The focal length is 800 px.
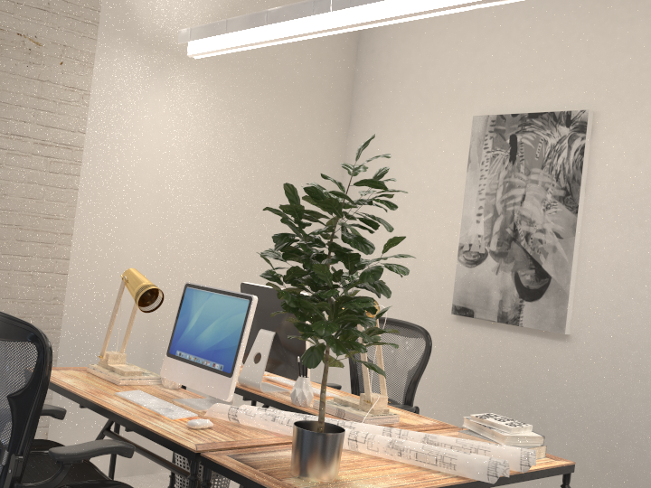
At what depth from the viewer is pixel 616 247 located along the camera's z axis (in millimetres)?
4171

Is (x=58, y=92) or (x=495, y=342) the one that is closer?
(x=58, y=92)

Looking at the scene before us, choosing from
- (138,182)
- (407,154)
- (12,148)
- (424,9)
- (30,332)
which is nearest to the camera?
(30,332)

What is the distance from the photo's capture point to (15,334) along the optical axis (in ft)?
8.41

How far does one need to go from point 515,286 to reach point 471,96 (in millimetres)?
1199

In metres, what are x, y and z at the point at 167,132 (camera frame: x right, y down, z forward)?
(-0.92, -0.65, 4.61)

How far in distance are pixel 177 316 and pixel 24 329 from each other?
0.93m

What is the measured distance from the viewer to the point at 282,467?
99.4 inches

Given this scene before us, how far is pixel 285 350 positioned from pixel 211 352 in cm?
62

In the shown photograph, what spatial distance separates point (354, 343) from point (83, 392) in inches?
54.0

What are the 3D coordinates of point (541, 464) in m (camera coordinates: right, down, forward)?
(0.79, 0.81, 3.04)

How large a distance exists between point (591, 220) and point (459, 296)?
0.89 meters

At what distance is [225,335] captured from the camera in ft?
10.4

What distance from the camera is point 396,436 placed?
293cm

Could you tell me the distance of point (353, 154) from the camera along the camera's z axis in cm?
557

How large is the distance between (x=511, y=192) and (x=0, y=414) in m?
3.00

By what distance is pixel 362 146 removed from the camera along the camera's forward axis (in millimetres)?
2514

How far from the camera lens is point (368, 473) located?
2.60 meters

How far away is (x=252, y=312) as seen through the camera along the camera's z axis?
310cm

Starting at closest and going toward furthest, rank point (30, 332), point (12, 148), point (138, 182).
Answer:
1. point (30, 332)
2. point (12, 148)
3. point (138, 182)

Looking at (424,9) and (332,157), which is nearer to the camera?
(424,9)

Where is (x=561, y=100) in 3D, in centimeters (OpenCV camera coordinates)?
(129, -78, 445)

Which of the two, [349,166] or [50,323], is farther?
[50,323]
